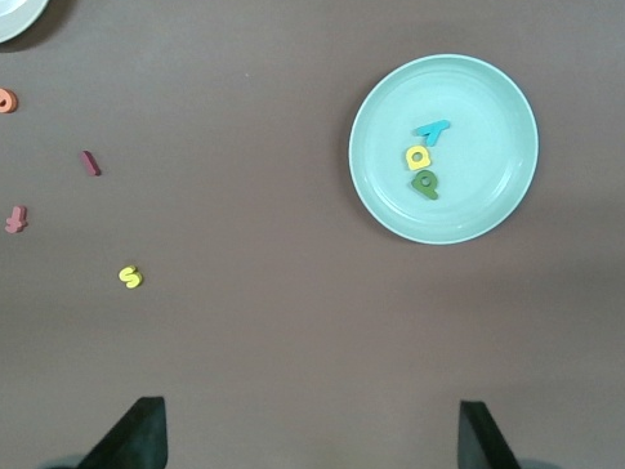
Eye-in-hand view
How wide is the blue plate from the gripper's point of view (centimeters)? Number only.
19.7
